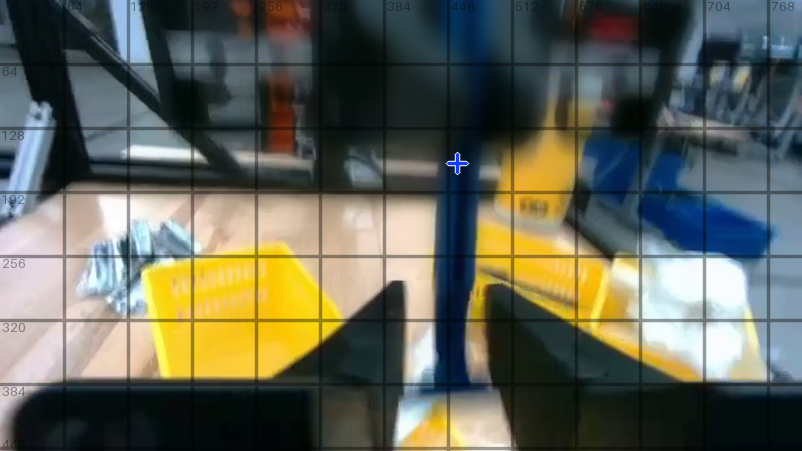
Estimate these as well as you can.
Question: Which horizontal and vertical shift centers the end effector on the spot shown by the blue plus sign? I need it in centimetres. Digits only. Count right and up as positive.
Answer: [0.2, 3.7]

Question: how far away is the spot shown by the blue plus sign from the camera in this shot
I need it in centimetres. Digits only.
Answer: 9.1

